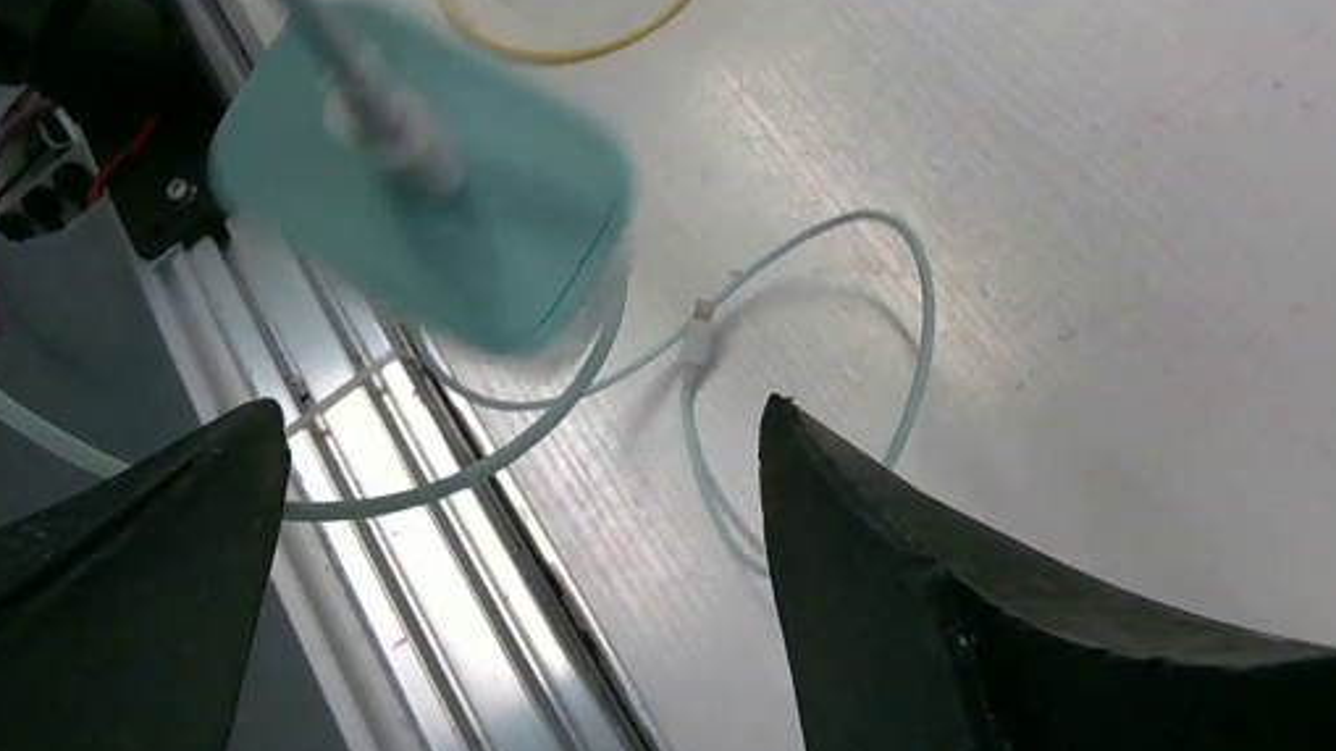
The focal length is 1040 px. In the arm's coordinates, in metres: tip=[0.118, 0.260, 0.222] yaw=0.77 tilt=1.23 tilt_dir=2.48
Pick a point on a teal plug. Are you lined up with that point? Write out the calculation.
Teal plug: at (494, 263)
Spot straight below the gripper: (784, 551)
Error right in the picture ~ 0.009 m, after correcting for the viewing angle (in raw pixels, the point is left of the landing spot)
Error up in the picture ~ 0.014 m
Picture right, in the arm's axes = (cos(yaw), sin(yaw)) = (cos(0.77), sin(0.77)) = (0.718, 0.696)
Picture up, in the arm's axes = (-sin(yaw), cos(yaw)) = (-0.696, 0.718)
Move = error right * picture right + error up * picture up = 0.009 * (0.718, 0.696) + 0.014 * (-0.696, 0.718) = (-0.003, 0.016) m
Target = tip + move = (0.118, 0.260) + (-0.003, 0.016) = (0.115, 0.276) m
Distance to move = sqrt((-0.003)**2 + 0.016**2) = 0.016 m
Lined up (within 0.02 m)? 0.016 < 0.02, so yes
